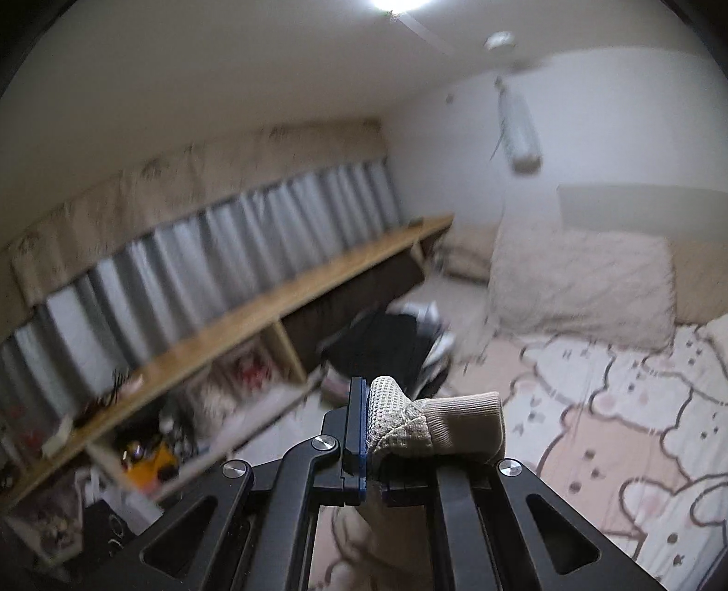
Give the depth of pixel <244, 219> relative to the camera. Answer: It's about 99.5 centimetres away.
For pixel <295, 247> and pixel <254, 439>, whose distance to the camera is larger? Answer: Pixel <295, 247> is deeper.
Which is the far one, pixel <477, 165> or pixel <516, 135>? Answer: Pixel <477, 165>, it's more distant.
